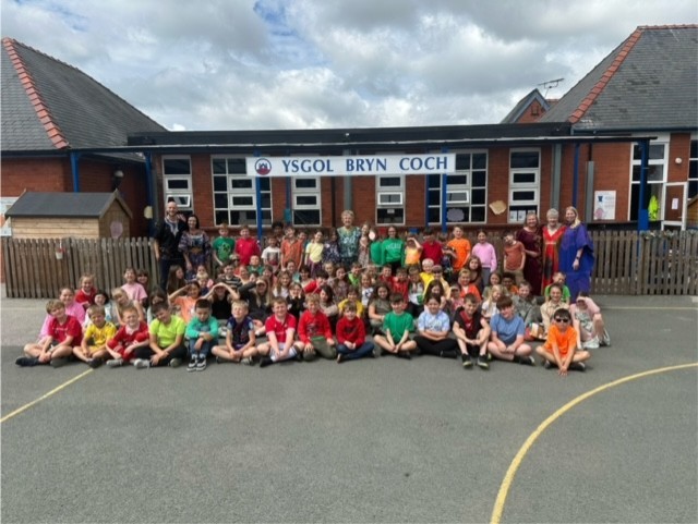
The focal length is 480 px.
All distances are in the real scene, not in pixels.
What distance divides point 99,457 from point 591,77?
21.7 meters

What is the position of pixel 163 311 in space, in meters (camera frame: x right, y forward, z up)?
(-2.49, 6.43, -0.66)

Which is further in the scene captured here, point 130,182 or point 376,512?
point 130,182

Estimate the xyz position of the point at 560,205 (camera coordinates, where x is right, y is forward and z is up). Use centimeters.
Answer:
(684, 1557, 184)

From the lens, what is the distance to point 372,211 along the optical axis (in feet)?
51.9

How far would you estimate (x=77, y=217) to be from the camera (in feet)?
35.0

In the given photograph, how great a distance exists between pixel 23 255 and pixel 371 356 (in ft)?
28.4

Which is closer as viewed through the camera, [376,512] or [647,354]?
[376,512]

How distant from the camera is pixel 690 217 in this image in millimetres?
14312

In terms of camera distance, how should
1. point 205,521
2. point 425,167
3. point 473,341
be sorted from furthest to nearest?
point 425,167 > point 473,341 > point 205,521

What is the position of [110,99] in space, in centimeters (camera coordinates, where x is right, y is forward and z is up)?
(-1078, 2175, 735)

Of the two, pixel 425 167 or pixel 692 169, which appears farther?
pixel 692 169

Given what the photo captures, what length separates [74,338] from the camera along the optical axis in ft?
21.6

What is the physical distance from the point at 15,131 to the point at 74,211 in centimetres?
489

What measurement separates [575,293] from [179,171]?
12737mm

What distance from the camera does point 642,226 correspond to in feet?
38.4

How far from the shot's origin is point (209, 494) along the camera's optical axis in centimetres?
346

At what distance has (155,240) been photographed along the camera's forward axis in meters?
8.64

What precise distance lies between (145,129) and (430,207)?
1454 centimetres

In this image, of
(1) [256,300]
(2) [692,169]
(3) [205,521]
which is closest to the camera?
(3) [205,521]

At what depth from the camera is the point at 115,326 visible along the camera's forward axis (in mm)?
6855

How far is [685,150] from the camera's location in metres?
15.4

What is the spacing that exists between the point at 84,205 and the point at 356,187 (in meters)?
8.00
